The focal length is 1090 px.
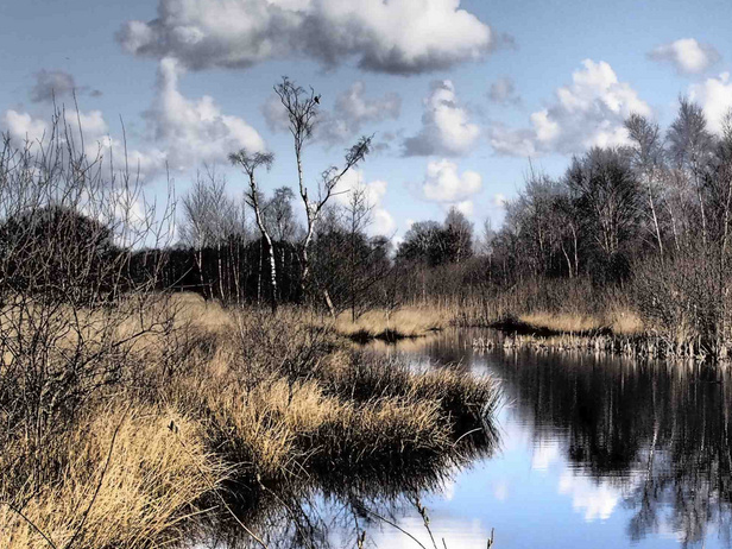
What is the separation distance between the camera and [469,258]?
1871 inches

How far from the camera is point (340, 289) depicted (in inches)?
955

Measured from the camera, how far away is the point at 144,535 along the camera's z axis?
738 centimetres

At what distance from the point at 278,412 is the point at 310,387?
653mm

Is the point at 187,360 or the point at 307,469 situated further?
the point at 187,360

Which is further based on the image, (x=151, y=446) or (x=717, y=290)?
(x=717, y=290)

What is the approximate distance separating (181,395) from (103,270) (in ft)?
10.2

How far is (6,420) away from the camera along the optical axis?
7583 mm

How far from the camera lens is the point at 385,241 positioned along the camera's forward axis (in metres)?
49.8

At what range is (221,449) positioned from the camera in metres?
10.6

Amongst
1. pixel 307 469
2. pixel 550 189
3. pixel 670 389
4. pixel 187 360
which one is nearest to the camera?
pixel 307 469

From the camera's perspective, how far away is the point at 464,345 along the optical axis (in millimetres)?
27185

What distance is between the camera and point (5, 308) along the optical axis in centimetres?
790

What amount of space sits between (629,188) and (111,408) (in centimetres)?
3264

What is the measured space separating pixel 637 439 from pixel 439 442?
2563mm

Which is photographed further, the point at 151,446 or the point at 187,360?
the point at 187,360

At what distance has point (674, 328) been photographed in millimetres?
22310

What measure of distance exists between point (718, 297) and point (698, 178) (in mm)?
15817

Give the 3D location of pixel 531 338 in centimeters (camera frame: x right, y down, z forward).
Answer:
(456, 176, 2969)

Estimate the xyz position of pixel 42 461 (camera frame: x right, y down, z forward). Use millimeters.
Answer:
(-2107, 1250, 7680)

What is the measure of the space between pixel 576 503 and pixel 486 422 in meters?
4.20

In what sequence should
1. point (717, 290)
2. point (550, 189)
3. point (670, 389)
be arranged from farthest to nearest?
point (550, 189), point (717, 290), point (670, 389)

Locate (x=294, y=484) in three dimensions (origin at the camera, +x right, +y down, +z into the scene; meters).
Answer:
(-0.64, 1.94, 10.28)
